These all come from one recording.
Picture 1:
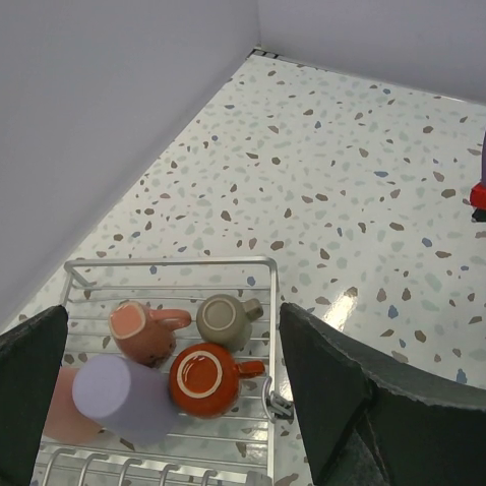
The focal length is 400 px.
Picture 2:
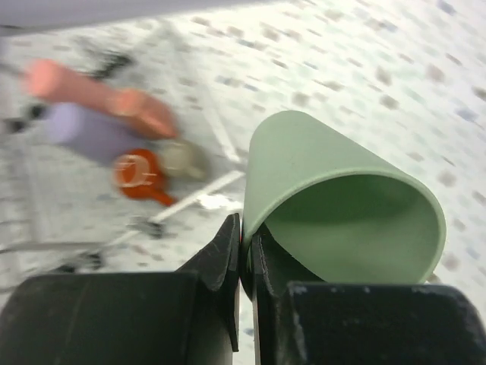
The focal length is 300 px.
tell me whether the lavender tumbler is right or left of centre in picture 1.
left
